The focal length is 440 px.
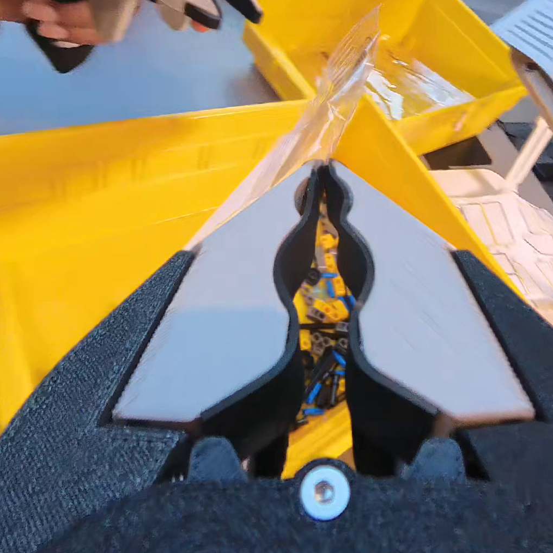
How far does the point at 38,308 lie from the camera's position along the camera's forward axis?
30.4 centimetres

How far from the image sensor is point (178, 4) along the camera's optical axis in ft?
0.56

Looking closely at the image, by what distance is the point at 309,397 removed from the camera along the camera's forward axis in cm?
32.0

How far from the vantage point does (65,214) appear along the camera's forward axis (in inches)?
11.70

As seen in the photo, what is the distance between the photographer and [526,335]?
7.4 cm

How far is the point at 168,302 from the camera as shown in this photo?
0.286 ft

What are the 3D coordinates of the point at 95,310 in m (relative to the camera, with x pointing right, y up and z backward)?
(-0.116, -0.017, -0.313)

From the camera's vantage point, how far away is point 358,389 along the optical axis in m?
0.08

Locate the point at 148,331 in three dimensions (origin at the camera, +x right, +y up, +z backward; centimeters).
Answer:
(-2.1, -0.8, -8.3)

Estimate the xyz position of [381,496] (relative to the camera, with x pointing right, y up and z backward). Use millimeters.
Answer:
(13, -25, -55)

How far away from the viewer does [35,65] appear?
1.277 feet

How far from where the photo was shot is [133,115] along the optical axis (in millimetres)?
396
